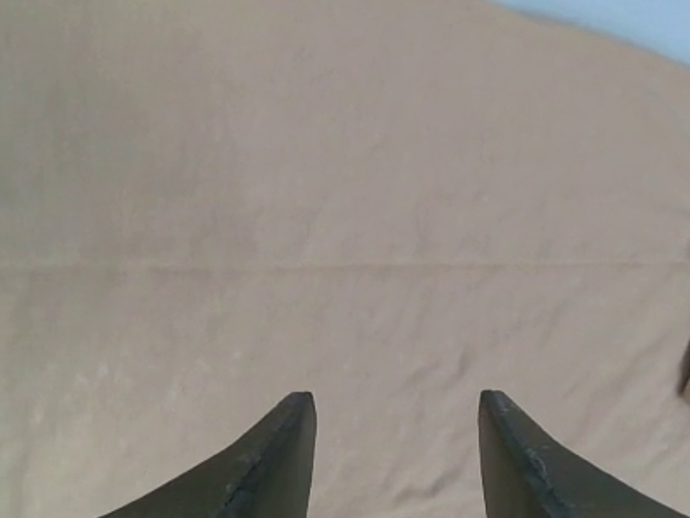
The tan cloth at 188,171 is located 12.4cm from the end effector's fingertips.
